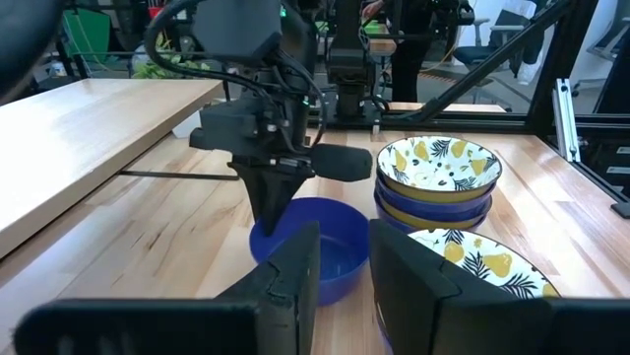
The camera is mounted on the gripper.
| jaw tip to the blue bowl at column 340, row 258 distance (mm) | 217 |
